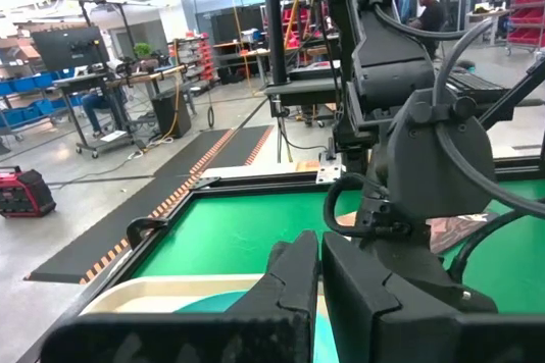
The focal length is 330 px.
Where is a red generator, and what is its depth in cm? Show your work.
Pixel: (17, 192)
Edge pixels: (17, 166), (17, 216)
Span in pixels = 216 - 166 = 50 px
Actual span: about 44.1 cm
Distance from the camera = focal length * actual span / span in pixels = 330 * 44.1 / 50 = 291.1 cm
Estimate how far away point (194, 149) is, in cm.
377.0
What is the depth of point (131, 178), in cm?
325.1
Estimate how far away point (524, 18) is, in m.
4.33
